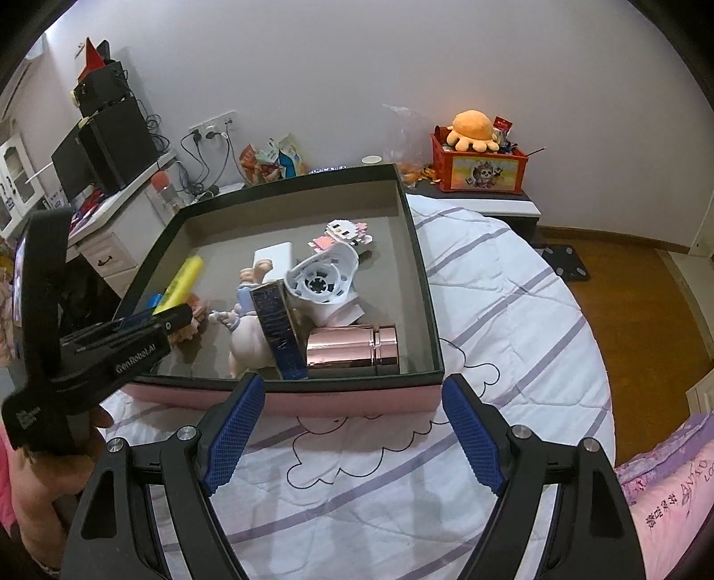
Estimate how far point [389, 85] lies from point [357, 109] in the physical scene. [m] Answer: 0.157 metres
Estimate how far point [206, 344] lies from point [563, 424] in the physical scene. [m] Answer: 0.295 metres
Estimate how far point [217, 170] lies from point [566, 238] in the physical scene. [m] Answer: 1.873 metres
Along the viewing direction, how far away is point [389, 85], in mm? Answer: 761 millimetres
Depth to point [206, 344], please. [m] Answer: 0.224 metres
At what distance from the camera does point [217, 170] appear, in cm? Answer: 104.3 centimetres
